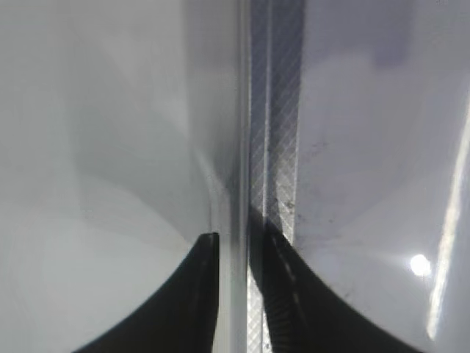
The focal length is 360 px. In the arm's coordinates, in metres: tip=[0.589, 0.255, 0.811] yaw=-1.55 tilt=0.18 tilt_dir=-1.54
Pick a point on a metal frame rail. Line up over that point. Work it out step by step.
Metal frame rail: pixel (275, 110)
Going straight down, the gripper lands at: (239, 260)
Error right in the image ≈ 0.011 m
Error up in the image ≈ 0.052 m
Image right, in the arm's axes = (cos(yaw), sin(yaw)) = (cos(-1.55), sin(-1.55)) = (0.021, -1.000)
Image up, in the arm's axes = (-sin(yaw), cos(yaw)) = (1.000, 0.021)
Move = error right · image right + error up · image up = 0.011 · (0.021, -1.000) + 0.052 · (1.000, 0.021) = (0.052, -0.010) m
Target = tip + move = (0.589, 0.255) + (0.052, -0.010) = (0.641, 0.245) m
Distance to move = √(0.052² + (-0.010)²) = 0.053 m
Lined up to begin with (within 0.02 m)? 0.053 ≥ 0.02, so no
